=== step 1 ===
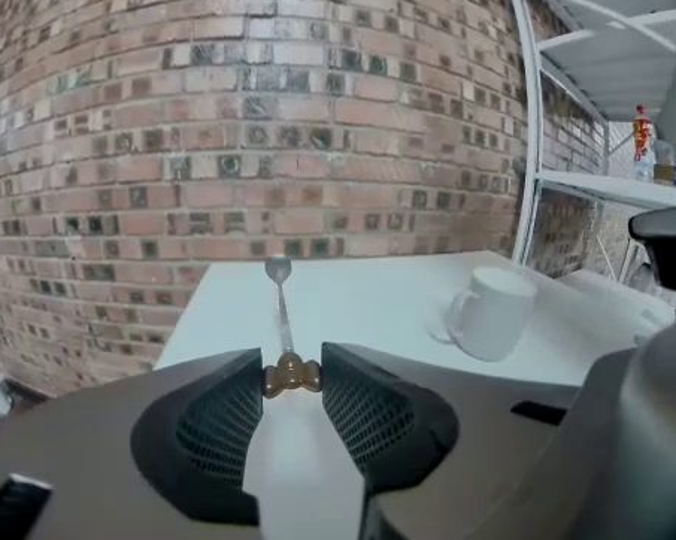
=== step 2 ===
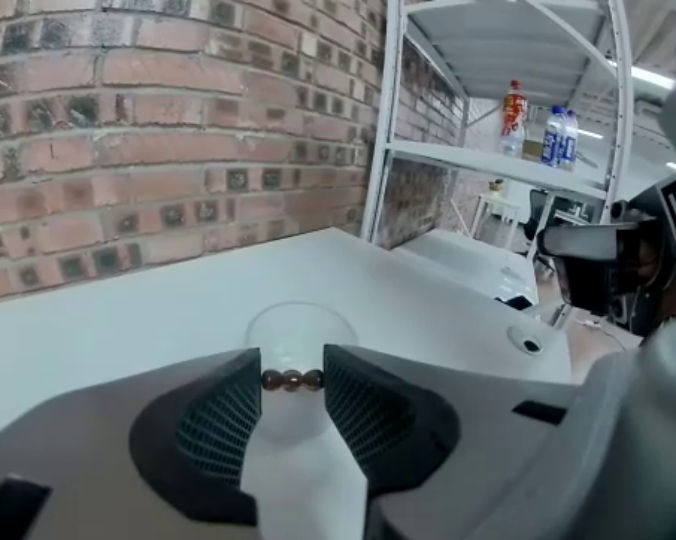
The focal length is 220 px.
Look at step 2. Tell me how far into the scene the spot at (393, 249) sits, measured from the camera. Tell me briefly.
100.2 cm, roughly.

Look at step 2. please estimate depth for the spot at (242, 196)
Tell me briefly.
40.2 cm.

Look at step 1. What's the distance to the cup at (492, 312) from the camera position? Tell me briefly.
23.4 cm, roughly.

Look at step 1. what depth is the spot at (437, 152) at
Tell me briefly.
Maybe 51.7 cm.

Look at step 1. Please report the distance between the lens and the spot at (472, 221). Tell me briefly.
Depth: 63.4 cm.

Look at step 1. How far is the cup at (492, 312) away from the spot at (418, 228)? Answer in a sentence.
I'd say 38.5 cm.

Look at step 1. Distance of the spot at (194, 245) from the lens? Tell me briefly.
Around 43.6 cm.

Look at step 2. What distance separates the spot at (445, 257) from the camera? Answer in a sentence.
It's 101.5 cm away.

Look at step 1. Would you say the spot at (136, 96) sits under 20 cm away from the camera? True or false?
false

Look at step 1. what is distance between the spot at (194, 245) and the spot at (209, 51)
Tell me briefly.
Roughly 43.2 cm in a straight line.

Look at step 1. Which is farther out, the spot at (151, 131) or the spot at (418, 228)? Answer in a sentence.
The spot at (418, 228) lies farther out.

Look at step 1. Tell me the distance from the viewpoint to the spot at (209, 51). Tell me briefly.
Estimated at 27.7 cm.

